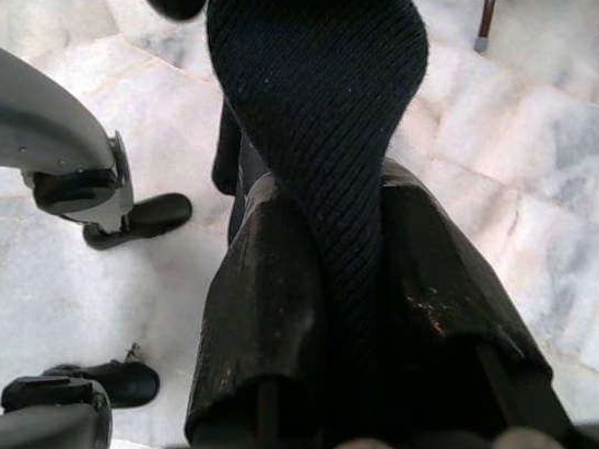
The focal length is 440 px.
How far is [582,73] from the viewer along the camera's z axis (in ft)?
3.11

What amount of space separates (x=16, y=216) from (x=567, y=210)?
40.44 inches

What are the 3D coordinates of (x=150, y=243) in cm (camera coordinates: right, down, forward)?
(-25.8, 3.2, 75.3)

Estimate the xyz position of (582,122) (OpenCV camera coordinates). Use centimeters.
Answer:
(59.4, -21.4, 92.5)

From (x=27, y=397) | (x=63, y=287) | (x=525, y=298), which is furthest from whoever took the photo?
(x=525, y=298)

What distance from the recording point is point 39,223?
0.73m

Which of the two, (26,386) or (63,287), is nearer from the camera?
(26,386)

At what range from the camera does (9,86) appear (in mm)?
299

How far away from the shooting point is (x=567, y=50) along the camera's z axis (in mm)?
955

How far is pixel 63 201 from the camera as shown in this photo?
0.42m

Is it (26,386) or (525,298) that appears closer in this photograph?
(26,386)

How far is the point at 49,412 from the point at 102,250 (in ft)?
1.29

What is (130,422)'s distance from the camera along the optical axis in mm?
696

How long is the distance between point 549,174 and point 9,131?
0.93m

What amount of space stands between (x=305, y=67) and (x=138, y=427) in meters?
0.77

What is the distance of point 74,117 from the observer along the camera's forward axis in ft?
1.23

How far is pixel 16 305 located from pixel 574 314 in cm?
98.9

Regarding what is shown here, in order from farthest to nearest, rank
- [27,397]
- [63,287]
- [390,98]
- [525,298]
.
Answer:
[525,298]
[63,287]
[27,397]
[390,98]

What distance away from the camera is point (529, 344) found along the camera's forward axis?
7.2cm

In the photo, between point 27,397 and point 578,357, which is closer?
point 27,397

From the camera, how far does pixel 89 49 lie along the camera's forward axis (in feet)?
2.70

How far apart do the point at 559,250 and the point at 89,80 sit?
3.152 ft

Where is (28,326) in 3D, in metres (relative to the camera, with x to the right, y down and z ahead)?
(-0.438, 0.164, 0.701)
